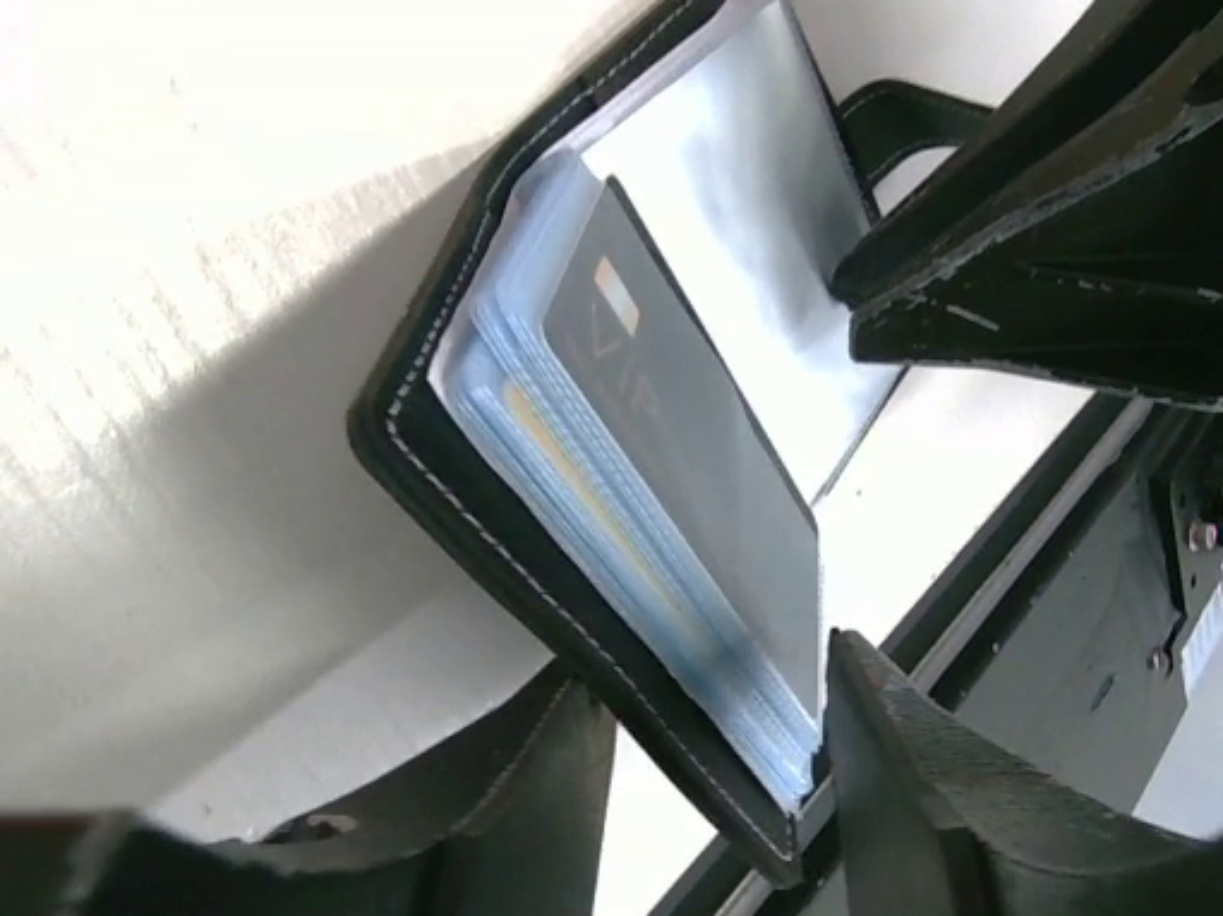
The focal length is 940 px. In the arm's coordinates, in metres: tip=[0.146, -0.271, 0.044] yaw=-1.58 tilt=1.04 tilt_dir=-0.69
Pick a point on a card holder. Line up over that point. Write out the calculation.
Card holder: pixel (413, 447)
Going straight down, the gripper lands at: (717, 648)
Gap right in the picture ≈ -0.054 m
Gap up in the picture ≈ 0.034 m
Picture right, in the arm's axes = (cos(yaw), sin(yaw)) = (cos(-1.58), sin(-1.58)) = (-0.009, -1.000)
Picture up, in the arm's axes = (-sin(yaw), cos(yaw)) = (1.000, -0.009)
Move = gap right × picture right + gap up × picture up = -0.054 × (-0.009, -1.000) + 0.034 × (1.000, -0.009) = (0.034, 0.054) m
New position = tip + move = (0.146, -0.271) + (0.034, 0.054) = (0.180, -0.217) m
Length of the move = √(0.034² + 0.054²) = 0.064 m
Lined up before moving (within 0.02 m)? 0.064 ≥ 0.02, so no
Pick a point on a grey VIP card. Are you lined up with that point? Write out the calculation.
Grey VIP card: pixel (624, 334)
Going straight down, the gripper lands at: (717, 648)
Gap right in the picture ≈ -0.010 m
Gap up in the picture ≈ 0.048 m
Picture right, in the arm's axes = (cos(yaw), sin(yaw)) = (cos(-1.58), sin(-1.58)) = (-0.009, -1.000)
Picture up, in the arm's axes = (-sin(yaw), cos(yaw)) = (1.000, -0.009)
Move = gap right × picture right + gap up × picture up = -0.010 × (-0.009, -1.000) + 0.048 × (1.000, -0.009) = (0.048, 0.010) m
New position = tip + move = (0.146, -0.271) + (0.048, 0.010) = (0.194, -0.261) m
Length of the move = √(0.048² + 0.010²) = 0.049 m
Lined up (within 0.02 m)? 0.049 ≥ 0.02, so no
